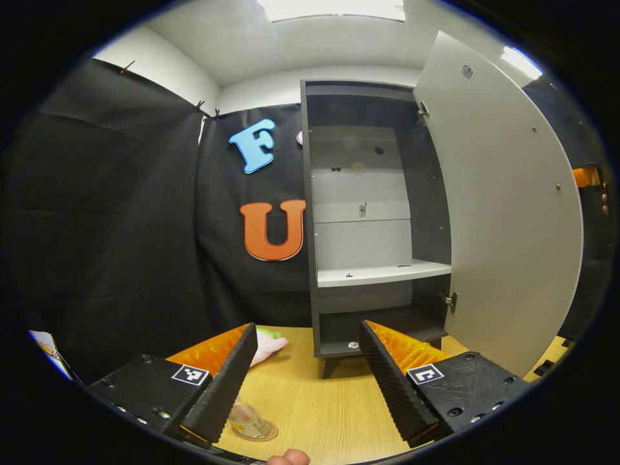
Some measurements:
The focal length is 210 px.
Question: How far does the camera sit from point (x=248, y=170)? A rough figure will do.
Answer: about 0.95m

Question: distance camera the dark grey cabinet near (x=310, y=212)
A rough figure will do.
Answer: about 0.41m

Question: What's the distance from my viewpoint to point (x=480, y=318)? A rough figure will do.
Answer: about 0.27m

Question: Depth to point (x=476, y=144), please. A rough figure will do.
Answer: about 0.27m

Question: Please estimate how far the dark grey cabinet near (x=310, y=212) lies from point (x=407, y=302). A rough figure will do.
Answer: about 0.52m

